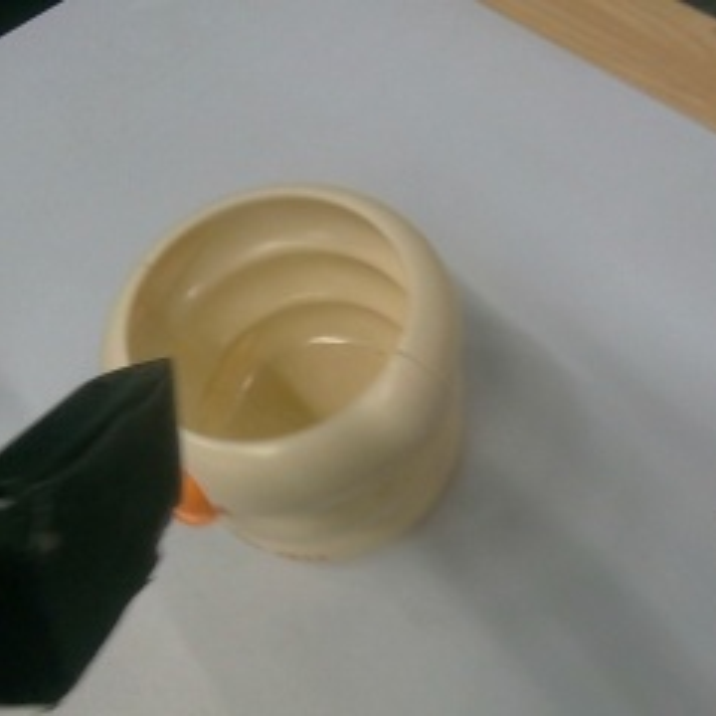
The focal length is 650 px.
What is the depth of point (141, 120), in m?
0.36
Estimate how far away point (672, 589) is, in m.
0.22
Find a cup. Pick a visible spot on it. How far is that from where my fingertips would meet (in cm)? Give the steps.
Where the fingertips would meet: at (441, 395), depth ≈ 11.2 cm
Cup: at (290, 299), depth ≈ 22.9 cm
Ahead = object depth - fingertip depth = 22.9 - 11.2 = 11.7 cm
Right of the fingertips ≈ -4.4 cm
Down from the fingertips ≈ -2.7 cm
Straight-line distance = sqrt(ahead^2 + right^2 + down^2) = sqrt(11.7^2 + (-4.4)^2 + (-2.7)^2) = 12.8 cm
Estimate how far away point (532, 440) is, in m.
0.25
